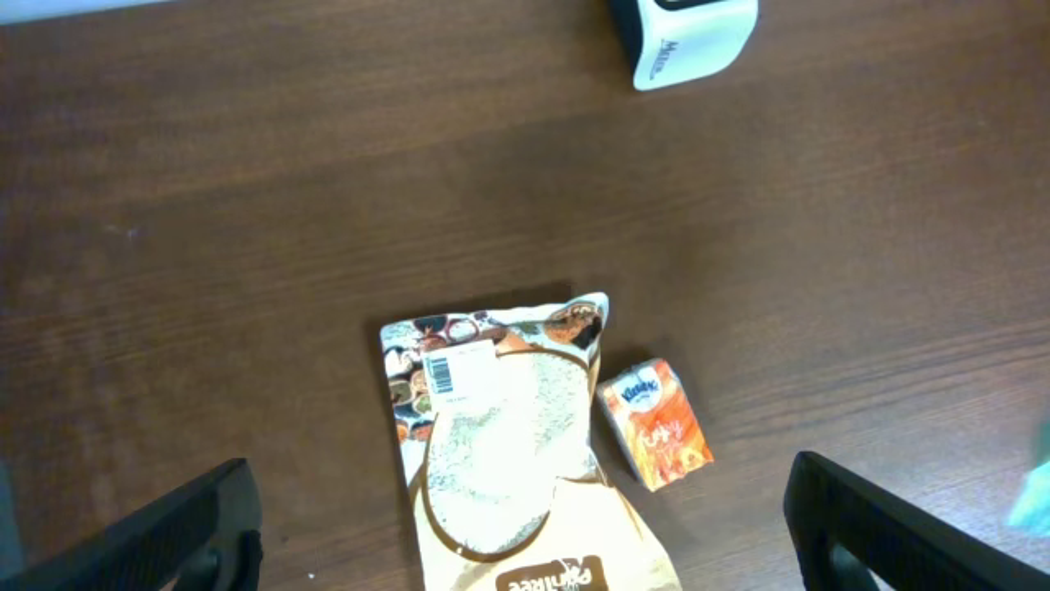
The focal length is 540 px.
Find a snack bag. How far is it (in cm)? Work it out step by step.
Pixel: (643, 399)
Edge pixels: (628, 369), (682, 476)
Apparent size = sqrt((682 - 628)**2 + (476 - 369)**2) = 120 px
True size ~ 7.7 cm
Depth = focal length * true size / apparent size = 540 * 7.7 / 120 = 34.6 cm
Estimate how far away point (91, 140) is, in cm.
37.1
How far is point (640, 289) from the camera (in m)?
0.392
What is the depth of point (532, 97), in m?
0.410
